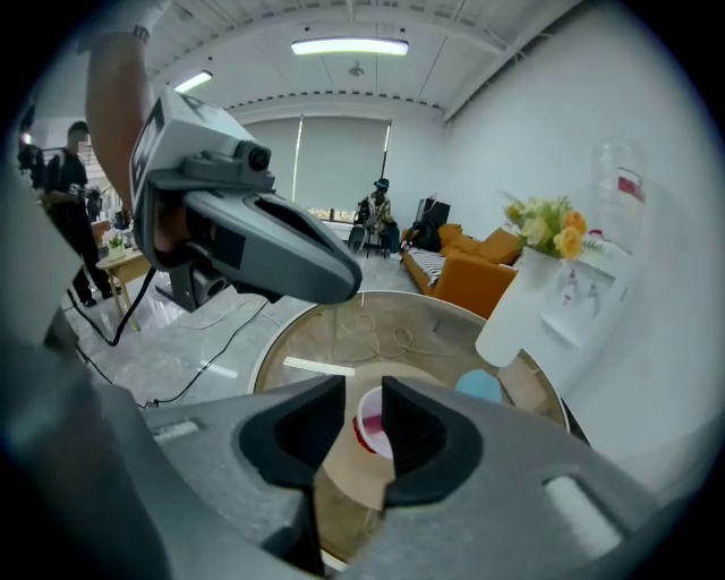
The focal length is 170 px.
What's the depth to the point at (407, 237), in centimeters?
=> 211.5
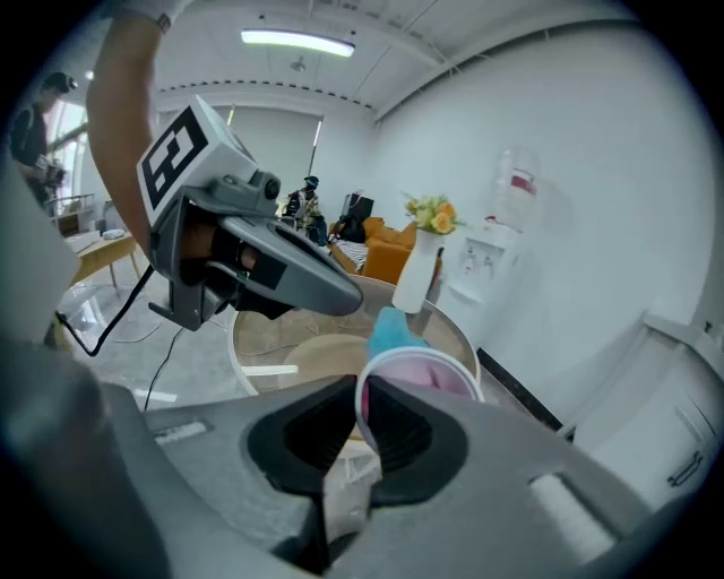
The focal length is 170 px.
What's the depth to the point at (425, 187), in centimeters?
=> 161.9
